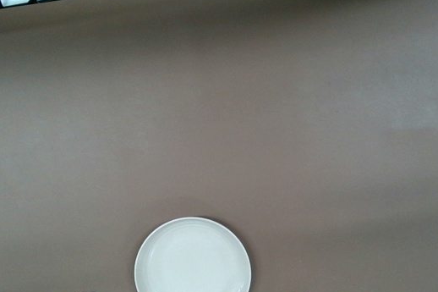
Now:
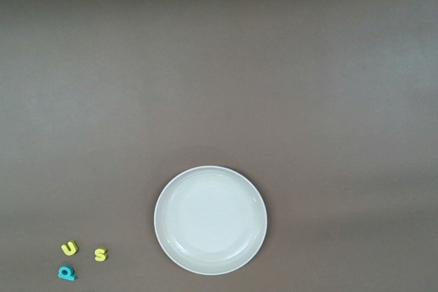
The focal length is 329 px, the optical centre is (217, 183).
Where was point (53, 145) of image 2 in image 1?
[29, 203]
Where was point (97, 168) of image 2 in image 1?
[75, 225]
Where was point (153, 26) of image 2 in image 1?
[126, 82]
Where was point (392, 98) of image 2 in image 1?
[367, 139]
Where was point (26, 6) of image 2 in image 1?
[0, 68]
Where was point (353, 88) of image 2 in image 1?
[327, 132]
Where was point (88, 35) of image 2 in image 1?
[62, 93]
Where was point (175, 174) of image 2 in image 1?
[155, 227]
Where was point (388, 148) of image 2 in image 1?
[368, 189]
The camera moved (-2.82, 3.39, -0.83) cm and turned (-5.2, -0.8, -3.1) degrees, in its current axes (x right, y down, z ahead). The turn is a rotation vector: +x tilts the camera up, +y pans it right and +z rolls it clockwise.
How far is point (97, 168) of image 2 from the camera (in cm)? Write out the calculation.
Match in image 1: (75, 225)
Lens distortion: small
Corrected for the turn = (75, 225) rotated by (5.2, 0.8, 3.1) degrees = (80, 187)
Disparity in y = 187 - 168 = 19 px
Pixels from centre = 187 - 183 = 4 px
Depth = (focal length · move down - pixels from centre · move ahead) / disparity = (329 · 3.39 - 4 · (-0.83)) / 19 = (1115.31 - (-3.32)) / 19 = 1118.63 / 19 = 58.9 cm
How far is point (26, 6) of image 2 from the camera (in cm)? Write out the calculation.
Match in image 1: (0, 68)
Lens distortion: small
Corrected for the turn = (0, 68) rotated by (5.2, 0.8, 3.1) degrees = (6, 23)
Disparity in x = 6 - 26 = -20 px
Pixels from centre = 6 - 217 = -211 px
Depth = (focal length · move right - pixels from centre · move ahead) / disparity = (329 · (-2.82) - (-211) · (-0.83)) / (-20) = (-927.78 - 175.13) / (-20) = -1102.91 / (-20) = 55.1 cm
